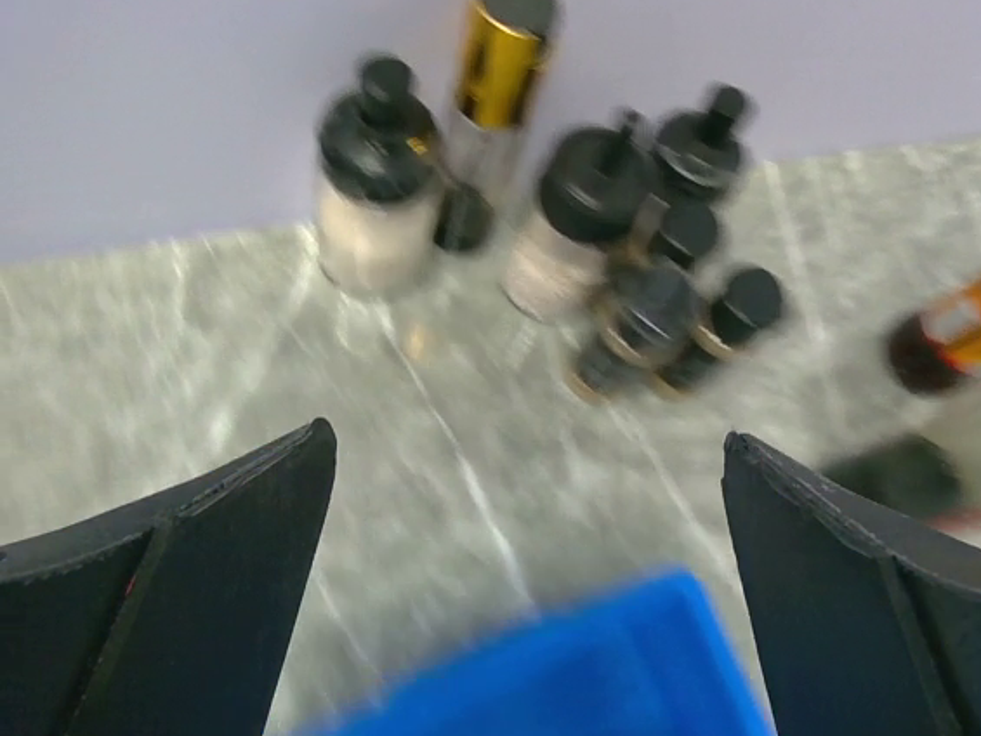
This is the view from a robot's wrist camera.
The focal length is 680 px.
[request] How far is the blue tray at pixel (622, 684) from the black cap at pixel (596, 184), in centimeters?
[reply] 25.6 cm
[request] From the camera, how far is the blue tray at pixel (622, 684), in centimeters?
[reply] 34.9 cm
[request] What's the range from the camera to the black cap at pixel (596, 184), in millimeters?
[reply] 341 mm
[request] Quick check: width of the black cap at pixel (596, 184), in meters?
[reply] 0.060 m
